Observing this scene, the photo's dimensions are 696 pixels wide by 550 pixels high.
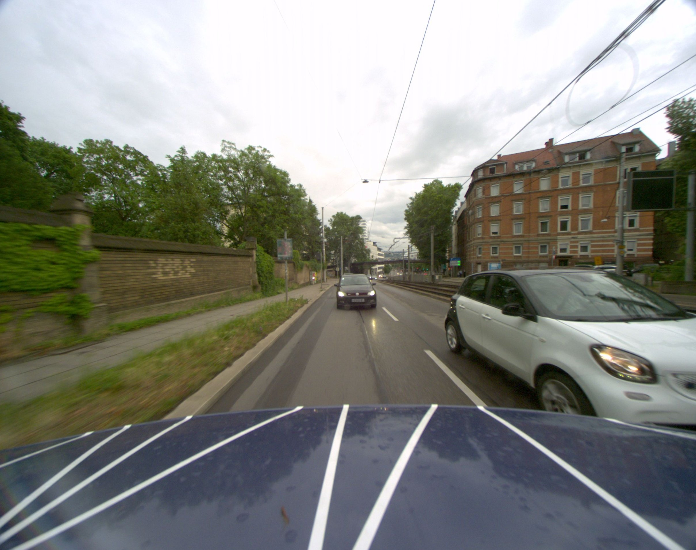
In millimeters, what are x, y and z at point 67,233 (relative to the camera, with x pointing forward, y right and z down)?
(5203, -5626, -829)

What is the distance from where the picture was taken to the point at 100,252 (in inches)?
232

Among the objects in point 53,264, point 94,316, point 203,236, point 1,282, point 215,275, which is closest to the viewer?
point 1,282

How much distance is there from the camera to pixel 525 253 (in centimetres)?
4235

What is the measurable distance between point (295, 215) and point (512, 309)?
25364 mm

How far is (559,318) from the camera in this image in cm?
342

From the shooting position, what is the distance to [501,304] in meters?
4.82

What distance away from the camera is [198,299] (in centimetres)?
948

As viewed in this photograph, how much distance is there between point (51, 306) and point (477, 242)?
50413 millimetres

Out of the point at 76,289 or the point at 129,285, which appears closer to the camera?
the point at 76,289

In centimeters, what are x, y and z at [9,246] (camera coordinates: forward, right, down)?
(439, -573, -49)

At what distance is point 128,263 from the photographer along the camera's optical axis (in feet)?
21.9

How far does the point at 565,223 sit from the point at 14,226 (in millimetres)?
57761

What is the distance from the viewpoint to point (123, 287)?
6.54 metres

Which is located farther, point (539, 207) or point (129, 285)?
point (539, 207)

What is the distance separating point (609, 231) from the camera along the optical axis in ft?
123

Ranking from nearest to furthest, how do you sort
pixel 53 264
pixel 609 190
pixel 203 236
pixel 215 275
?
pixel 53 264, pixel 215 275, pixel 203 236, pixel 609 190

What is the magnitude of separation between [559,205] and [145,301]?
168 ft

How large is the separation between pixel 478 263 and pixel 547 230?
10.8 metres

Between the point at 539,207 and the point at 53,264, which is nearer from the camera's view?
the point at 53,264

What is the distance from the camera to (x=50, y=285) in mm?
4950

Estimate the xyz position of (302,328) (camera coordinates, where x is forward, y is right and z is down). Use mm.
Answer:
(7789, -1365, 1593)

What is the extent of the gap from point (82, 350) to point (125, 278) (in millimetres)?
2079
